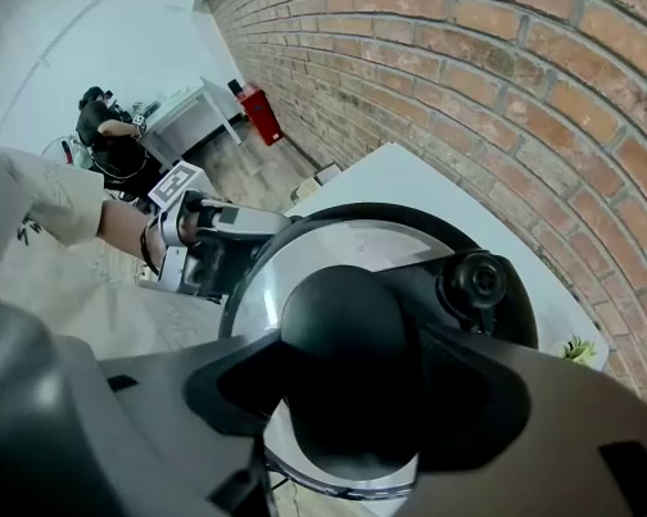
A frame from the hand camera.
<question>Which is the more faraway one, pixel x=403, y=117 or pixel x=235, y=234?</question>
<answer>pixel x=403, y=117</answer>
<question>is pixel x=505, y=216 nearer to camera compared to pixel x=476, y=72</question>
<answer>no</answer>
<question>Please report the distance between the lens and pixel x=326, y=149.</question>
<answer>100.5cm</answer>
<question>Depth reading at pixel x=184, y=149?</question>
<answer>194.3cm</answer>
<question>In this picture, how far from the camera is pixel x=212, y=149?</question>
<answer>206.5cm</answer>
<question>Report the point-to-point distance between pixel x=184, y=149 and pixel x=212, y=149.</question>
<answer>36.0cm</answer>
